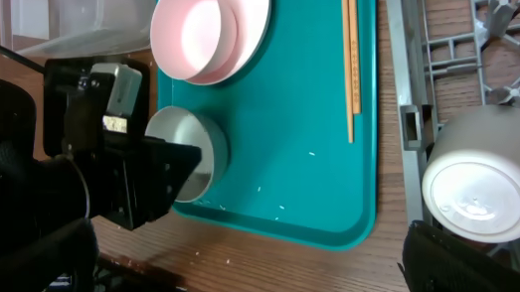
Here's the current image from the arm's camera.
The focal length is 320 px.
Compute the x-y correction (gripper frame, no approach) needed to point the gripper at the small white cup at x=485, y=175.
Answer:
Right 0.128 metres, down 0.028 metres
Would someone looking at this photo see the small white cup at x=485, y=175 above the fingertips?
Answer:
Yes
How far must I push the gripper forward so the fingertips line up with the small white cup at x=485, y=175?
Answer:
0.074 metres
